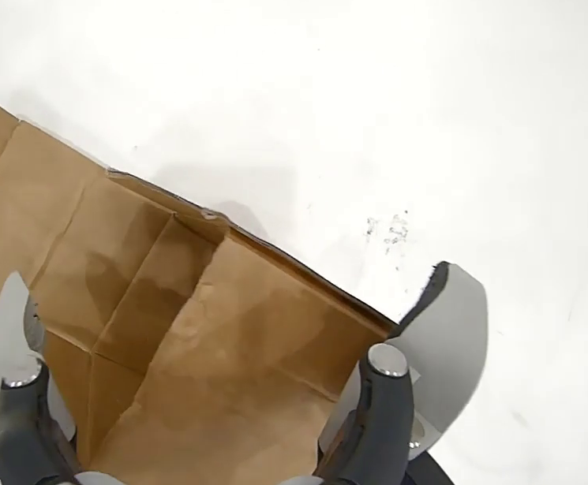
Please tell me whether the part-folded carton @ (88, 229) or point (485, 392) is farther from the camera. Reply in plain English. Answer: Point (485, 392) is farther.
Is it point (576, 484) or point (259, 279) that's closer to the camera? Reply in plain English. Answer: Closer: point (259, 279)
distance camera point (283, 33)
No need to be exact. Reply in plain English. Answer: The depth is 196mm.
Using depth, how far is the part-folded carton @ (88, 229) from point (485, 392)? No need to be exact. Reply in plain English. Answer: approx 243mm
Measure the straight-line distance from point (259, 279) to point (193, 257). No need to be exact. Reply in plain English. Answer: My estimate is 85mm.
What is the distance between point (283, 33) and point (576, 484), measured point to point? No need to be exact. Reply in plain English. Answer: Approximately 335mm.
